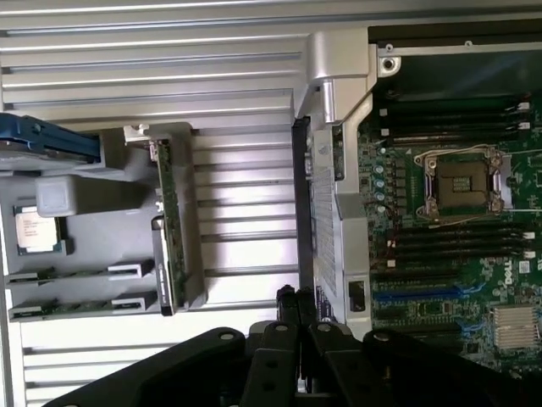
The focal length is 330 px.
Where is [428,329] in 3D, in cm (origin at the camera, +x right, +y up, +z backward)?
(17.4, -13.4, -36.2)

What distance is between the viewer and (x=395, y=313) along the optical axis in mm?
362

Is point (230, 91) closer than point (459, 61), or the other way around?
point (459, 61)

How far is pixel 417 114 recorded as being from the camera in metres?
0.35

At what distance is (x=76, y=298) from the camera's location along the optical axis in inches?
14.62

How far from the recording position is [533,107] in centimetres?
34.3

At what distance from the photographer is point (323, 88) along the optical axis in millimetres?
216

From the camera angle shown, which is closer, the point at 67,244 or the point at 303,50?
the point at 303,50

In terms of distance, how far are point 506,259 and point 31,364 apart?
1.798 ft

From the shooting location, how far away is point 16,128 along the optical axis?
220 millimetres

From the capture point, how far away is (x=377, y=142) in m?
0.36

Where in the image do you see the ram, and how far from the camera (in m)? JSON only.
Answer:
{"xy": [74, 275], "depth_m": 0.364}

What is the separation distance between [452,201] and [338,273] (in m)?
0.21

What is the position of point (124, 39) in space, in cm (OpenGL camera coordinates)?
(-16.3, 18.8, -36.9)

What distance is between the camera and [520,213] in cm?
35.9

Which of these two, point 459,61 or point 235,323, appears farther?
point 235,323

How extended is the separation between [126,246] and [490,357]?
422 millimetres

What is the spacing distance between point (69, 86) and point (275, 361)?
1.335 ft
